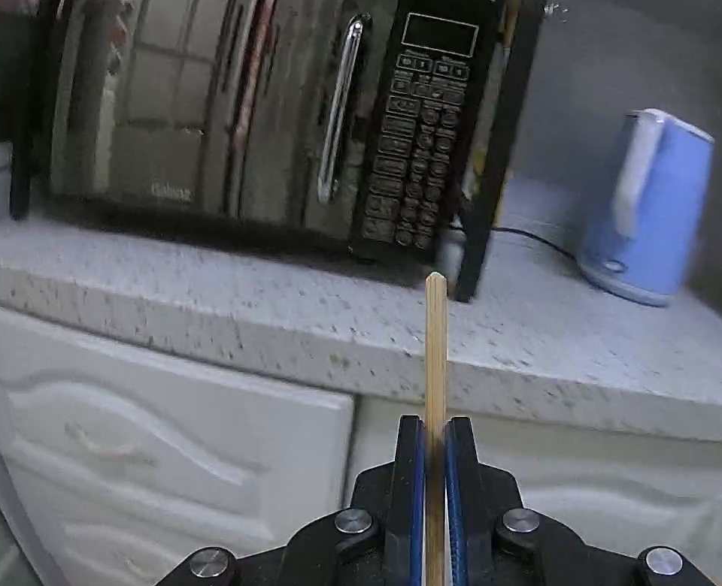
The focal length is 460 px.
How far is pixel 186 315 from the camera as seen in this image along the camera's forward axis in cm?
31.7

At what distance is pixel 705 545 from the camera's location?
0.376 metres

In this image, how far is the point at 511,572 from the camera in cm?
6.4

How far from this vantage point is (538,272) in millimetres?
559

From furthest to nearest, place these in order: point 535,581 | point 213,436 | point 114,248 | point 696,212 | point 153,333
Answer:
point 696,212 → point 114,248 → point 213,436 → point 153,333 → point 535,581

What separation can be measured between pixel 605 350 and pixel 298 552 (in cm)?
35.9

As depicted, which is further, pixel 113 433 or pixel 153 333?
pixel 113 433

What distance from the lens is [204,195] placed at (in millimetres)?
400

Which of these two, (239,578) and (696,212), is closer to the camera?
(239,578)

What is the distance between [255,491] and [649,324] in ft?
1.467

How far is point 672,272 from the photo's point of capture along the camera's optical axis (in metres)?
0.502

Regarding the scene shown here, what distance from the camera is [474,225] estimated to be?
1.246 feet

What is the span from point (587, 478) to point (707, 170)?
42.8 cm

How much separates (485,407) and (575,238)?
1.686 feet

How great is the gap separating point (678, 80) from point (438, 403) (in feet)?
2.663

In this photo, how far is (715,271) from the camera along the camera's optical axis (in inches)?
26.96

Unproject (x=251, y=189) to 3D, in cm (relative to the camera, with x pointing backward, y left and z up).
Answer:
(-39.2, 9.7, 9.0)

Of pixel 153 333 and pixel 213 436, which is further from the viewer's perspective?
pixel 213 436

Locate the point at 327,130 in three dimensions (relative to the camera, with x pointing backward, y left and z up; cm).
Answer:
(-35.2, 2.9, 12.8)

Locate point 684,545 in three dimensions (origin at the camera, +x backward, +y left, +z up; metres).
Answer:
(-0.375, -0.361, -0.289)

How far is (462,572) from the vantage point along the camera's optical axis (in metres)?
0.066

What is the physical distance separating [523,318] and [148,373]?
1.056 feet

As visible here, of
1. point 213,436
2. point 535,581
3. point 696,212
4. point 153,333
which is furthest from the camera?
point 696,212
